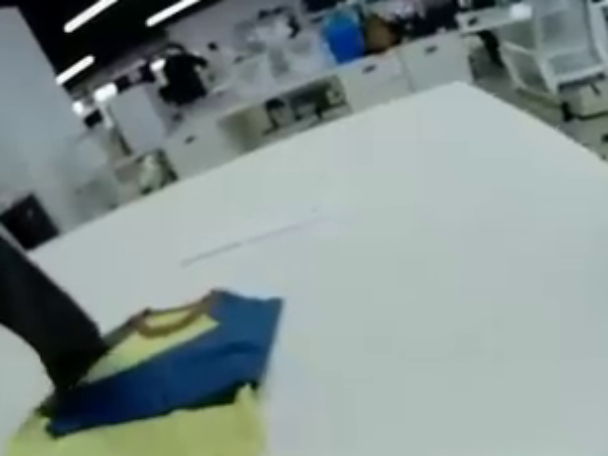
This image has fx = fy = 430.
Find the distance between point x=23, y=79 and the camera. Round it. Estimated at 282 centimeters.
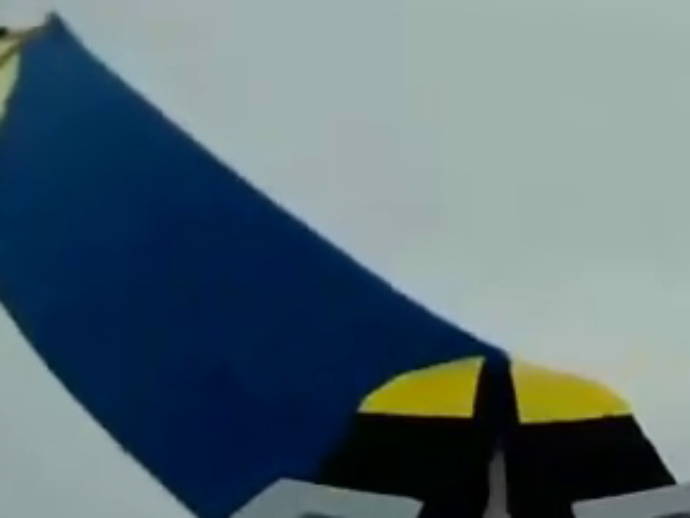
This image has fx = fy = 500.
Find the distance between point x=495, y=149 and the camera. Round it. Estimated at 17 centimeters.
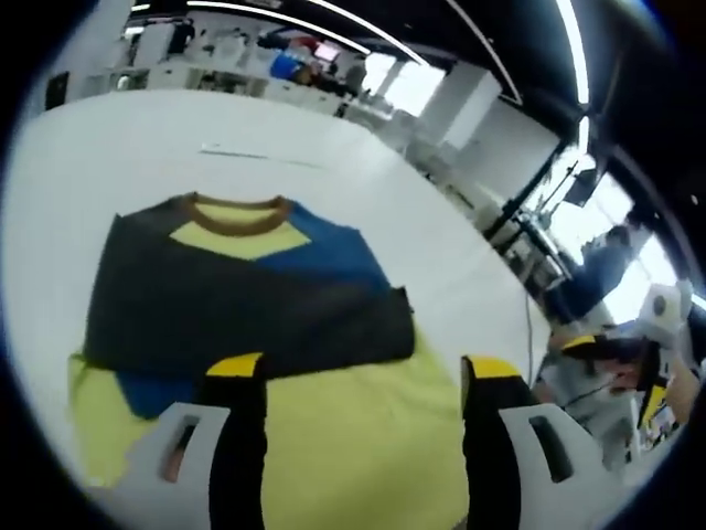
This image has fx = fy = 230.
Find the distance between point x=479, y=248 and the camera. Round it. Estimated at 57 centimeters.
